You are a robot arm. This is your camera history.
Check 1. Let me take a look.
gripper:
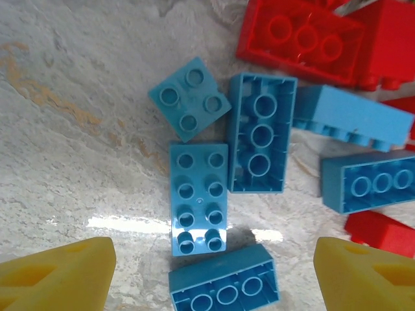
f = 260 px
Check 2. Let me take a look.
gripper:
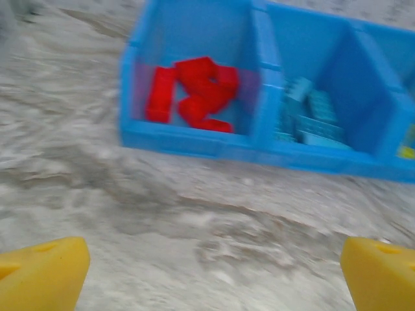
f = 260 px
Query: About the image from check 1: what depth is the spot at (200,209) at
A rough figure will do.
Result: 14 cm
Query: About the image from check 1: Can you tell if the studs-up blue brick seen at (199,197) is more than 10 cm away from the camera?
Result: yes
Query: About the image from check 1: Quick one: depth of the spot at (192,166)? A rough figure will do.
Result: 13 cm
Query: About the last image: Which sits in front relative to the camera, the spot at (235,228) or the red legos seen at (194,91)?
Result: the spot at (235,228)
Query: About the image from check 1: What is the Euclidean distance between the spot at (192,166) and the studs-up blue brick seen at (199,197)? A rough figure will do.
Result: 2 cm
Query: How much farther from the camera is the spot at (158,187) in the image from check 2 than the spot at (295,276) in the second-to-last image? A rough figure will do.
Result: 11 cm
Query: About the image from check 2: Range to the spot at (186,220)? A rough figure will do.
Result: 27 cm
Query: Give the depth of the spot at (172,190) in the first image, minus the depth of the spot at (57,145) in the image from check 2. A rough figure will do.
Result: -17 cm
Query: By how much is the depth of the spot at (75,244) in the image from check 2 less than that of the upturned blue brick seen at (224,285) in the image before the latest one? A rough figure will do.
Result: 6 cm
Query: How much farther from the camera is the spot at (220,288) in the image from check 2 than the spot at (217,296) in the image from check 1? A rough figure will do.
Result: 9 cm
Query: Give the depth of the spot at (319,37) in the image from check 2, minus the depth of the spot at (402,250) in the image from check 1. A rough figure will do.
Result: 24 cm
